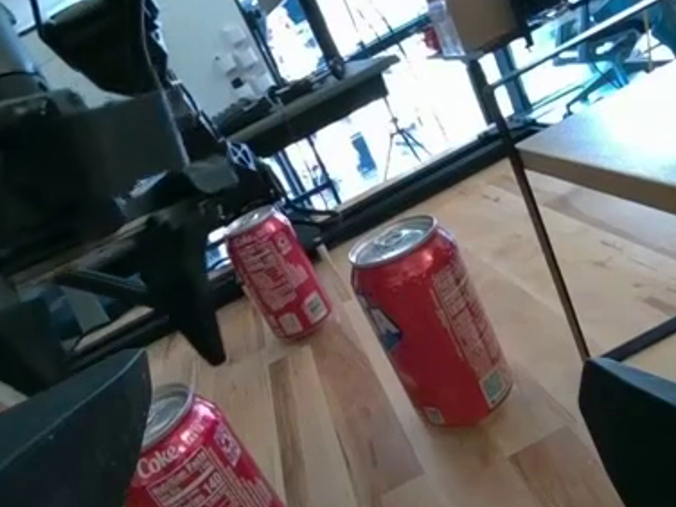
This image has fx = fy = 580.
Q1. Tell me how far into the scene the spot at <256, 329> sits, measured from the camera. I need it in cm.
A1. 64.2 centimeters.

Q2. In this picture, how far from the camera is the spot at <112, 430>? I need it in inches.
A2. 3.4 inches.

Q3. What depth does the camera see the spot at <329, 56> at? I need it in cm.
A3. 154.3 centimeters.

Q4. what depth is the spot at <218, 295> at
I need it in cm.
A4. 77.3 centimeters.

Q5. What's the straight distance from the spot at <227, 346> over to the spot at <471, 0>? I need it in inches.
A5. 86.9 inches.

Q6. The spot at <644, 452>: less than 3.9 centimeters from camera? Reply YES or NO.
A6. NO.

